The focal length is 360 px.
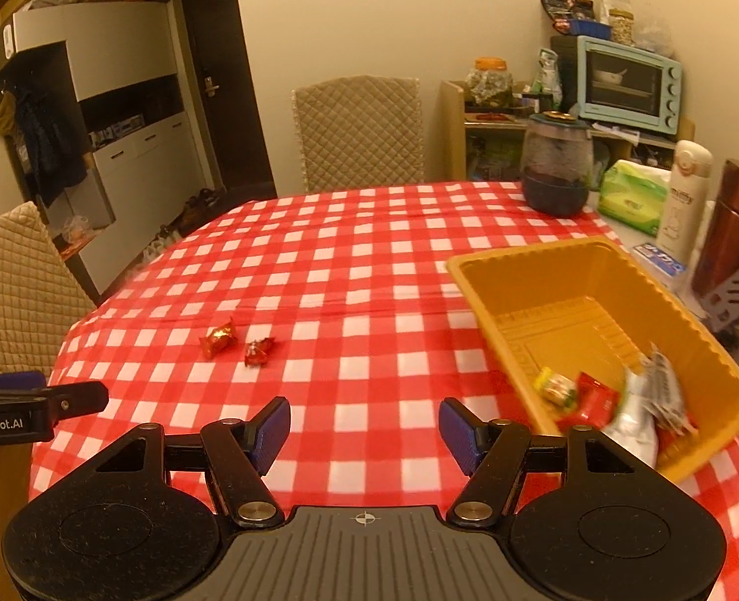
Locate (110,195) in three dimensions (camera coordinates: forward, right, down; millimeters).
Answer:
(1824, -1606, -672)

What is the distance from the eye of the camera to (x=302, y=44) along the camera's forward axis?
114.4 cm

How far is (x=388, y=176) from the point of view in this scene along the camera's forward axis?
1.218 m

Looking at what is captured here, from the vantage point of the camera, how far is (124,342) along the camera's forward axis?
402 millimetres

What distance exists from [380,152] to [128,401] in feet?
3.563

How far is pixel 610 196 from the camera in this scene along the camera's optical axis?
525 millimetres

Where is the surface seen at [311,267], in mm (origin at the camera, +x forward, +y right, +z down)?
(488, -77, -44)

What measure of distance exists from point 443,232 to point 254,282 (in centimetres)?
27.4

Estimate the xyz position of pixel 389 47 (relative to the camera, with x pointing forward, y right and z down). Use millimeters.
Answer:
(1134, 76, -936)

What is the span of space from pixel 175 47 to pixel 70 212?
164.1 centimetres

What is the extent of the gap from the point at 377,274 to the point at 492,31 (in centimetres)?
121.8

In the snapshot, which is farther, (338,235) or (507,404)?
(338,235)

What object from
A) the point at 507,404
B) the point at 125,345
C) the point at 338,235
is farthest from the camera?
the point at 338,235

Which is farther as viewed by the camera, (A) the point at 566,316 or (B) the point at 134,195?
(B) the point at 134,195

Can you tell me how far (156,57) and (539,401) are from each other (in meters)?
3.217

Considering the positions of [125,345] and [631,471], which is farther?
[125,345]

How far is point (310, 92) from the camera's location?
1071 millimetres

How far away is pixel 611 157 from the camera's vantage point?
0.997 meters

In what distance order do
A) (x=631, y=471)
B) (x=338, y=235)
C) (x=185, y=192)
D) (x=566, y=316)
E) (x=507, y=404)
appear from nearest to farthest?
(x=631, y=471) → (x=507, y=404) → (x=566, y=316) → (x=338, y=235) → (x=185, y=192)

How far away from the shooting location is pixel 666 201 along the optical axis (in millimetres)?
396

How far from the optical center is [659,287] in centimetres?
28.4

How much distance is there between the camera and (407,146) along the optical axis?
116.4 cm

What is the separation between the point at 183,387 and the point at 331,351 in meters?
0.160
